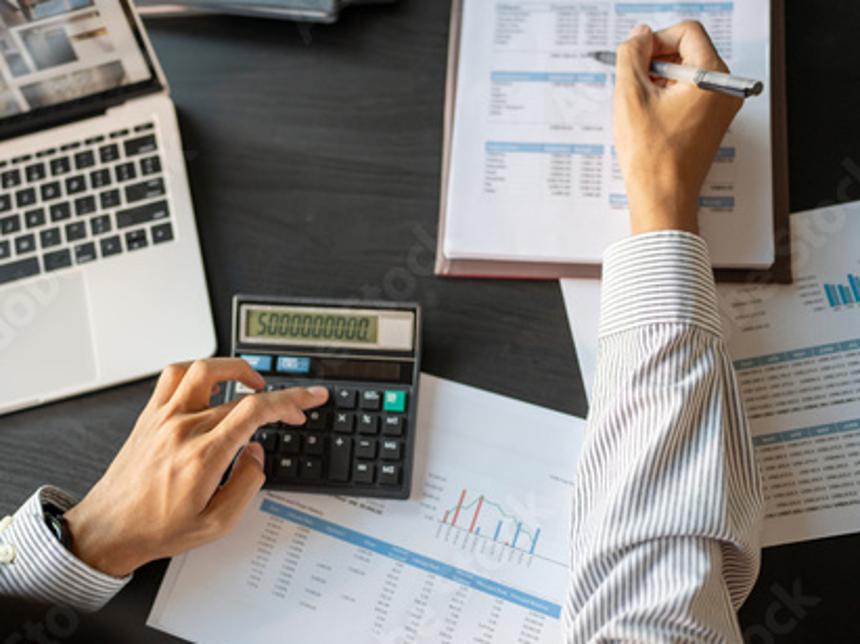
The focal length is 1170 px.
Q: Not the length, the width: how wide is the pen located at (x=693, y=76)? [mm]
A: 10 mm
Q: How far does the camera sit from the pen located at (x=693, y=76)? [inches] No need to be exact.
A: 32 in
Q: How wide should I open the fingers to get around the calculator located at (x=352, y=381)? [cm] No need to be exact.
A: 13 cm
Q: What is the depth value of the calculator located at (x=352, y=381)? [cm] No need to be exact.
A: 84 cm
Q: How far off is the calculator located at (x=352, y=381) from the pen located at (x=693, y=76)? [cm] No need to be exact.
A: 32 cm
